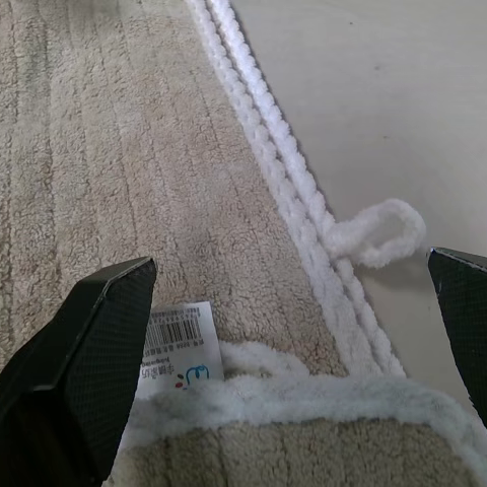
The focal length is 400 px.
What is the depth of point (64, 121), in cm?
16.0
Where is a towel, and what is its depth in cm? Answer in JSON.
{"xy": [87, 152], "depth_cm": 15.1}
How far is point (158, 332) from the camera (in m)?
0.108
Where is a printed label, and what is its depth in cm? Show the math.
Location: (180, 340)
Endpoints: (165, 308), (181, 389)
Size in pixels = √((181 - 165)² + (389 - 308)²) = 83 px
Actual size ≈ 2.2 cm
Distance from the camera = focal length · actual size / size in pixels = 400 · 2.2 / 83 = 10.6 cm
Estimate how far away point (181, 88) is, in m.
0.176
